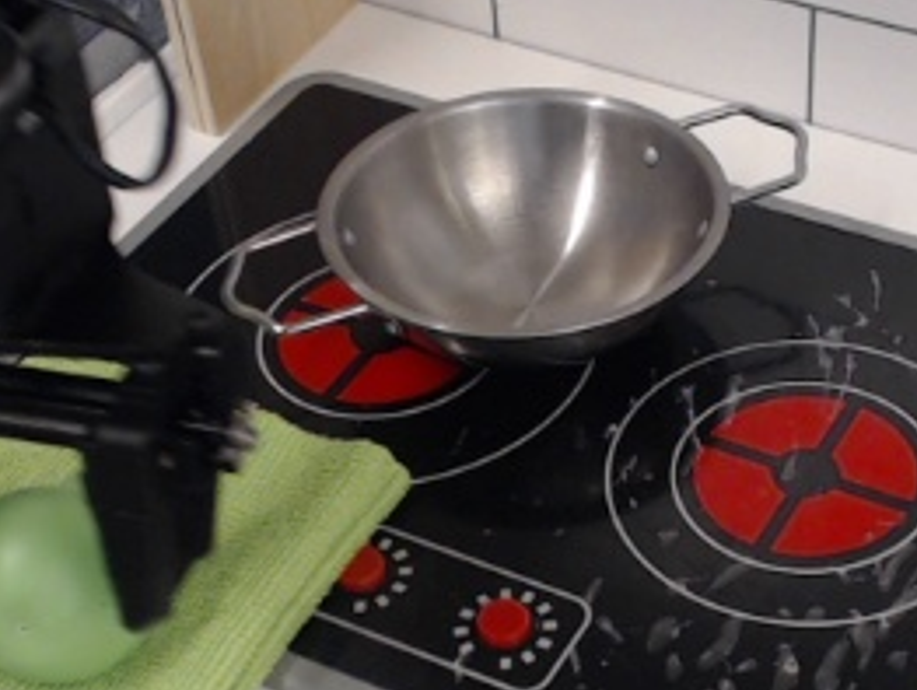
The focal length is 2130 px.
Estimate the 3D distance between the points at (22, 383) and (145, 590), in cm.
4.4
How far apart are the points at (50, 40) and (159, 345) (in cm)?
5.7
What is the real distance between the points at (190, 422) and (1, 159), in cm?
5.5
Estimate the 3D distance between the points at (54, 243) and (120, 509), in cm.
4.9
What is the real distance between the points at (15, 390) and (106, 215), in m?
0.038
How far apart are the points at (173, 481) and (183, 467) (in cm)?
0.4
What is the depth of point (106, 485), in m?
0.381
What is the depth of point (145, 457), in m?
0.375
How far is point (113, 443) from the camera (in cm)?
37.4
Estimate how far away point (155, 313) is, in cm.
37.5
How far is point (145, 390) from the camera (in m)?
0.376
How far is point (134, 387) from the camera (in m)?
0.377
